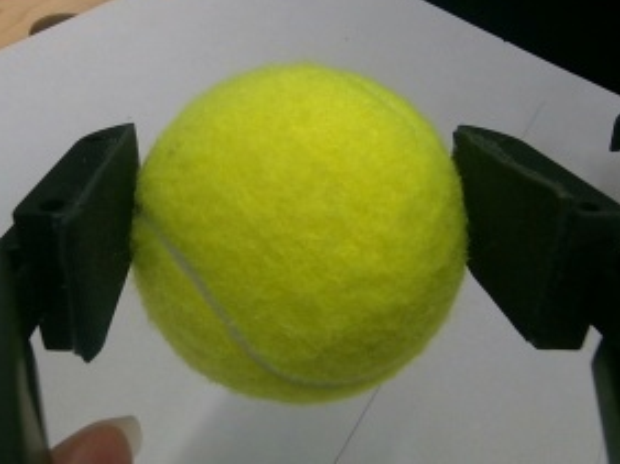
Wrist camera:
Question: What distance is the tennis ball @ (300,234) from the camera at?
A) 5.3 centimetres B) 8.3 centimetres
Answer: B

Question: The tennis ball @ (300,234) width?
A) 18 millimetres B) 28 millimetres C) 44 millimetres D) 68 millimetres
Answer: D

